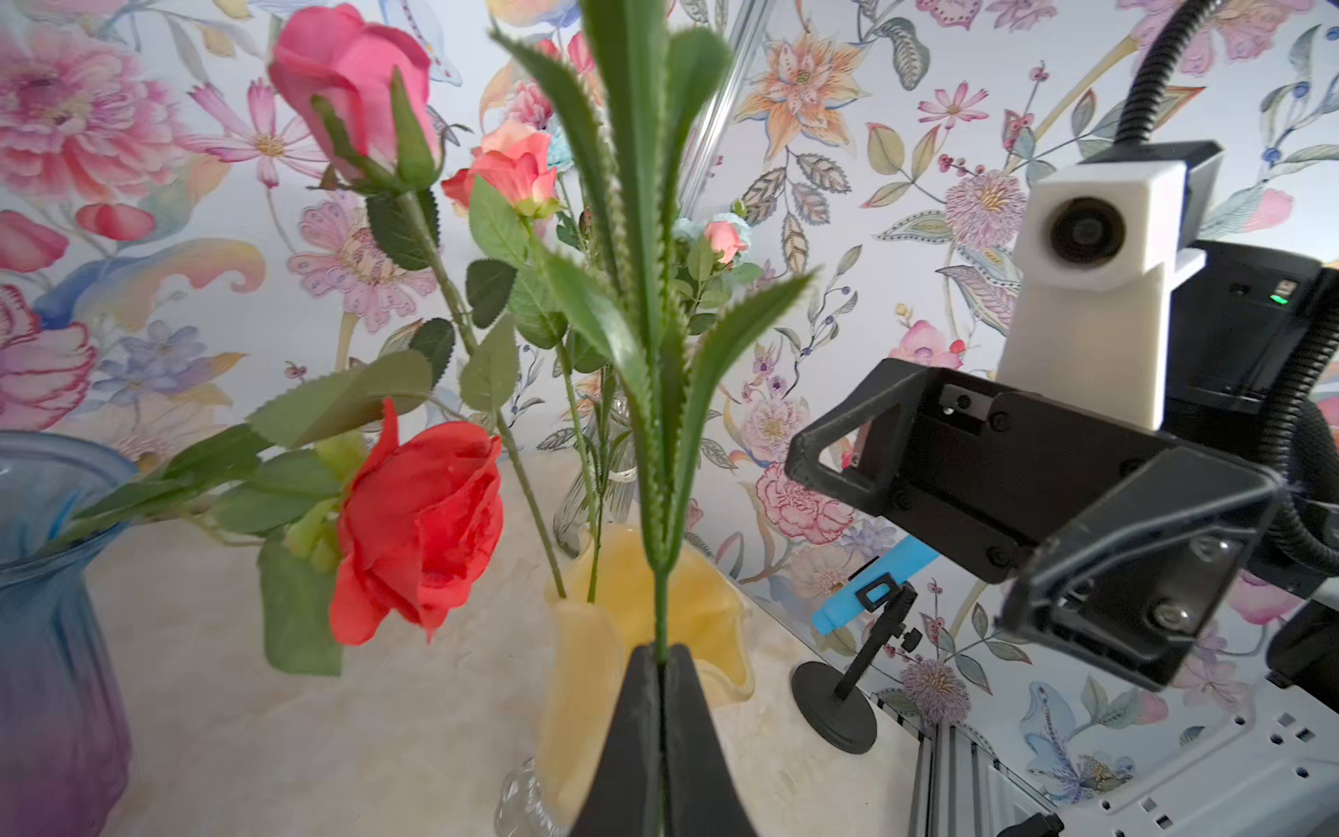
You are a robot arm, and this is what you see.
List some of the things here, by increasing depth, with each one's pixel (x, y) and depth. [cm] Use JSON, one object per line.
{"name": "red artificial rose", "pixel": [420, 521], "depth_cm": 15.6}
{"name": "pink artificial rose", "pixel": [344, 59], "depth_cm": 16.7}
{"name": "yellow vase", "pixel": [595, 642], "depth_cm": 26.8}
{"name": "pink artificial rose", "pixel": [512, 157], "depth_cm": 32.1}
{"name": "pink artificial rose", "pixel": [116, 222], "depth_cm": 35.4}
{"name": "blue plastic device", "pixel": [910, 555], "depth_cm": 53.9}
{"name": "black round-base stand", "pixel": [849, 724], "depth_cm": 58.1}
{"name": "pink artificial rose", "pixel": [722, 237], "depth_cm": 63.3}

